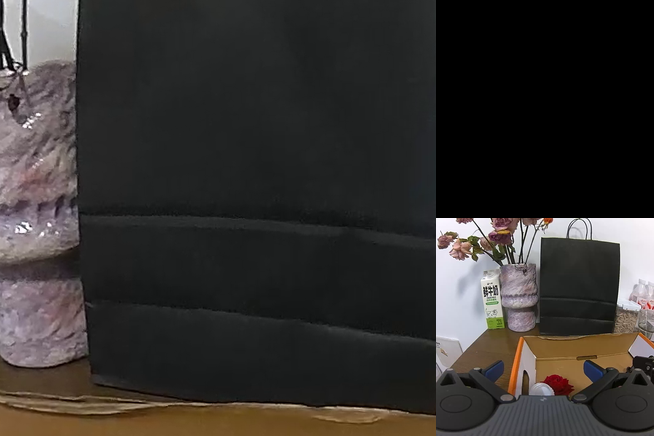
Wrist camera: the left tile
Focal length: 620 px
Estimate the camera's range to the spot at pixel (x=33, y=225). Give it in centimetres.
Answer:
About 44.9 centimetres.
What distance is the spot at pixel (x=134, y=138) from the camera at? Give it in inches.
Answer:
About 16.0 inches.
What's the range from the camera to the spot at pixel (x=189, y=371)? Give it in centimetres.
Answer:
About 41.7 centimetres.
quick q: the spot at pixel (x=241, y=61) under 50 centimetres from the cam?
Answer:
Yes.
